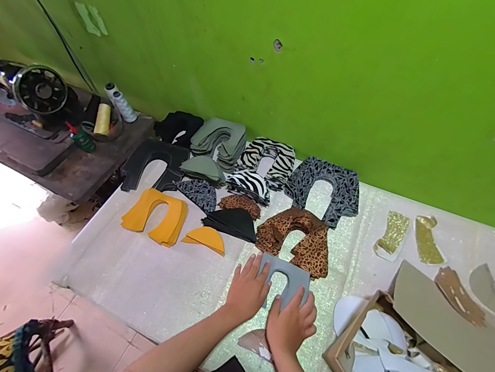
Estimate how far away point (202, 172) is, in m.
0.659
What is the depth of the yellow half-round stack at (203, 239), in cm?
62.6
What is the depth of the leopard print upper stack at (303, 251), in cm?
60.9
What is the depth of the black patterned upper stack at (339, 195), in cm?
67.8
